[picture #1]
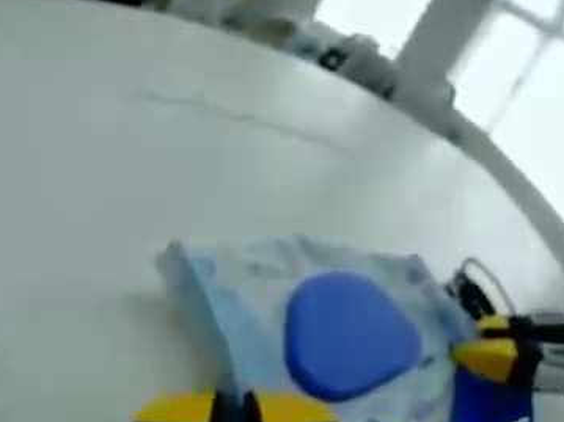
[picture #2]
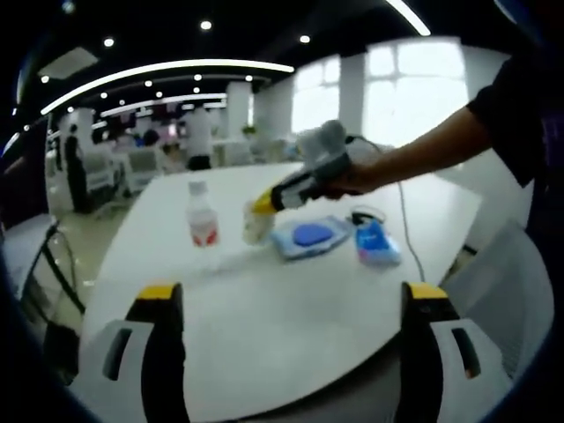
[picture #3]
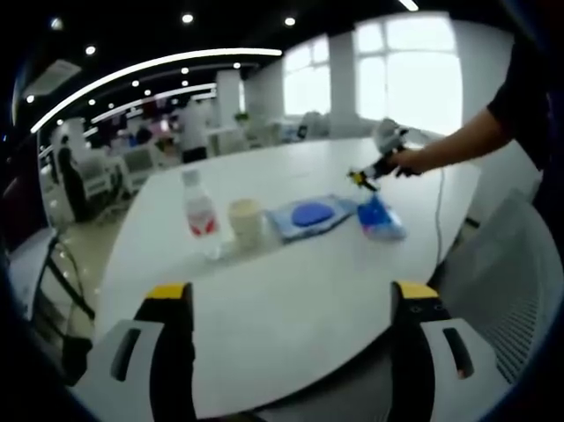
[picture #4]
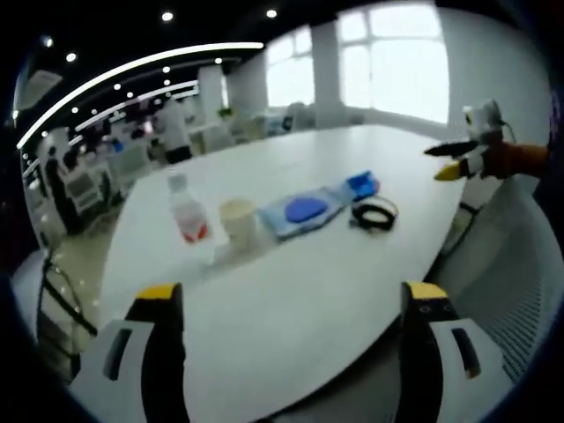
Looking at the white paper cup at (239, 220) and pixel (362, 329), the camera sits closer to pixel (362, 329).
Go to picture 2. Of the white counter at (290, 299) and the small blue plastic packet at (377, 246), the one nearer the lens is the white counter.
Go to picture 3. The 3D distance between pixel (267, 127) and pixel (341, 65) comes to 1.798 m.
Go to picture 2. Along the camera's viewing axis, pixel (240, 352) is 0.186 m out.
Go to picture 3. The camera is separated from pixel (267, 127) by 3.212 m.
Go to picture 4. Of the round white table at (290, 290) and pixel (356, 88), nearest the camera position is the round white table at (290, 290).
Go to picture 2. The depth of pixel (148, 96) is 4.068 m.
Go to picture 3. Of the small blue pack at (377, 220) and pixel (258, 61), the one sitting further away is pixel (258, 61).
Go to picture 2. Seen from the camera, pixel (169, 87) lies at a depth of 4.244 m.
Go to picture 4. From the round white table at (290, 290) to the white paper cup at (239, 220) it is 0.142 m.
